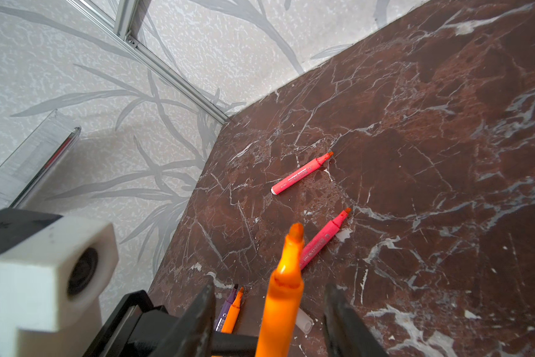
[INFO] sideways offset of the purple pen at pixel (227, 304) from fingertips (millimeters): left: 56
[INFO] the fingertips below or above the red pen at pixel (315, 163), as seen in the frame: below
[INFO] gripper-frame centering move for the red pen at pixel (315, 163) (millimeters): right: 82, down: 47
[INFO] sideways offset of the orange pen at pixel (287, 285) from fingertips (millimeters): right: 10
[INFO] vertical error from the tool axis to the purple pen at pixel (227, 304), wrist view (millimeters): down: 225
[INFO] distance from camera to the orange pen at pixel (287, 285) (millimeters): 86
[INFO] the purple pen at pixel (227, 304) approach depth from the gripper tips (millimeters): 140
